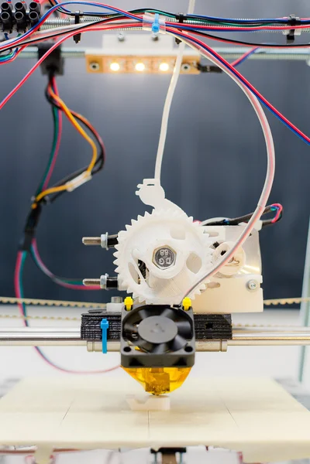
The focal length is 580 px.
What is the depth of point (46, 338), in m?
0.336
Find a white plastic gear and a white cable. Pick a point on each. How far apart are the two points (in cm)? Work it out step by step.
White plastic gear: pixel (154, 240), depth ~ 31.9 cm
White cable: pixel (267, 173), depth ~ 30.8 cm
Difference across the image ~ 7.0 cm
Depth difference = 31.9 - 30.8 = 1.1 cm
Distance = sqrt(difference across the image**2 + depth difference**2) = sqrt(7.0**2 + 1.1**2) = 7.1 cm
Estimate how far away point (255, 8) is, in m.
0.500
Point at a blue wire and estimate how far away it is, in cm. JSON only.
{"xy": [240, 20], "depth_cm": 33.4}
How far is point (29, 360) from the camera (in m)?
0.480
